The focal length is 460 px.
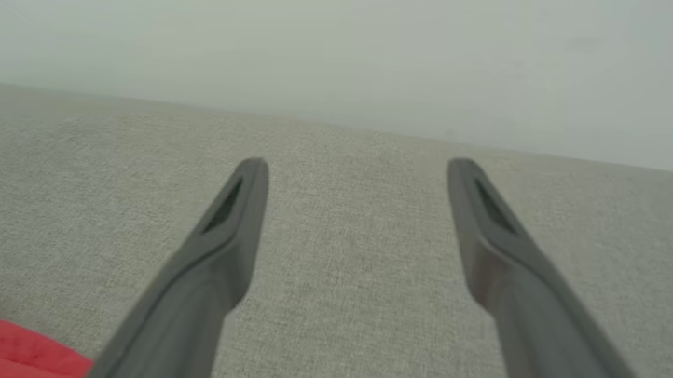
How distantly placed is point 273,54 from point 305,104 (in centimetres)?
8.8

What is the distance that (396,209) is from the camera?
1.154 ft

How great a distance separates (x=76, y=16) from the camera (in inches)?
27.30

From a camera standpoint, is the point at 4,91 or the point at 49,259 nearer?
the point at 49,259

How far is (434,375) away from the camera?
0.24 m

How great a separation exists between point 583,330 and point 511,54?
57.7 cm

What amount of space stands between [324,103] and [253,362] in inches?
18.97

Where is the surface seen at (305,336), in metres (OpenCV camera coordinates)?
(-0.017, 0.080, 0.259)

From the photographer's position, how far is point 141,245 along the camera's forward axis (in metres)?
0.31

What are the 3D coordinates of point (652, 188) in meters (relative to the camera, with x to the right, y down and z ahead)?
(0.286, 0.000, 0.402)

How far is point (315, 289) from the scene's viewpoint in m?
0.29

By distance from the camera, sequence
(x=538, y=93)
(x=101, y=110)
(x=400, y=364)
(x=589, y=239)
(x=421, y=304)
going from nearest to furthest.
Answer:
(x=400, y=364), (x=421, y=304), (x=589, y=239), (x=101, y=110), (x=538, y=93)

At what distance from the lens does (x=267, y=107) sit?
701 mm

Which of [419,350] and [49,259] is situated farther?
[49,259]

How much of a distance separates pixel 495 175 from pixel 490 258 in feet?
1.13

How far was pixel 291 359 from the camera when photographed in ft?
0.81

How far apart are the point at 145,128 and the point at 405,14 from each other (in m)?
0.35

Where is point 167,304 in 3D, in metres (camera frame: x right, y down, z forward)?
(-0.026, 0.018, 0.073)

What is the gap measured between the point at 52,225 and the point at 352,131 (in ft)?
0.89

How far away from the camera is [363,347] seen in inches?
10.02

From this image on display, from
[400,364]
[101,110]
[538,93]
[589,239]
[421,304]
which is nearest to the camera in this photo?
[400,364]

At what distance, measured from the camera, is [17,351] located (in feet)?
0.76

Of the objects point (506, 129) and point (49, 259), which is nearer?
point (49, 259)
